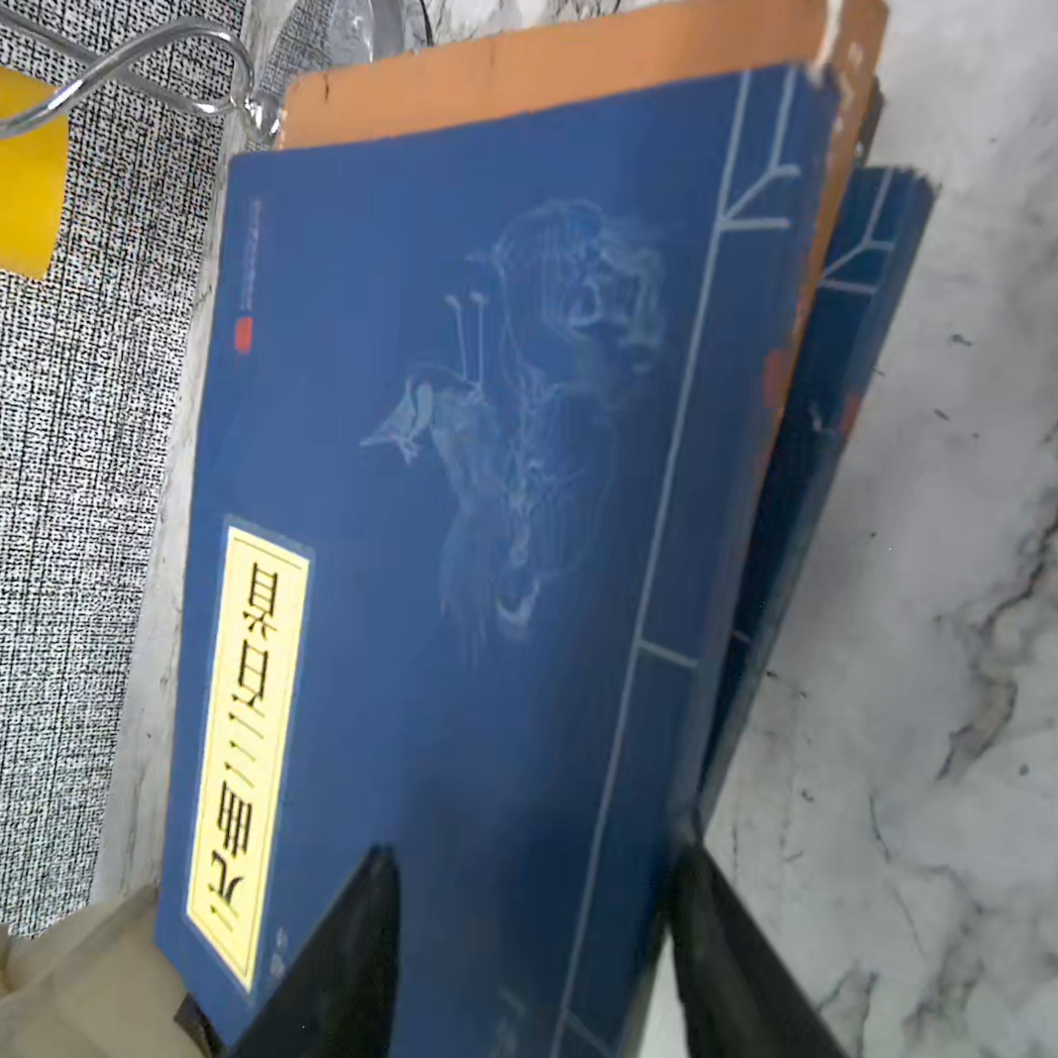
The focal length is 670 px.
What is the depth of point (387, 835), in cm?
11.4
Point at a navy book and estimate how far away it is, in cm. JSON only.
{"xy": [510, 301], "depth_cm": 9.8}
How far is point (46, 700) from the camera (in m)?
0.53
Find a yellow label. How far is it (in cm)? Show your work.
Location: (265, 574)
Endpoints: (222, 958), (269, 541)
Span in the image = sqrt((269 - 222)^2 + (958 - 541)^2) = 420 px
Actual span ≈ 9.0 cm
Depth = focal length * actual span / span in the image = 670 * 9.0 / 420 = 14.4 cm
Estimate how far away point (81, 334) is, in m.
0.47
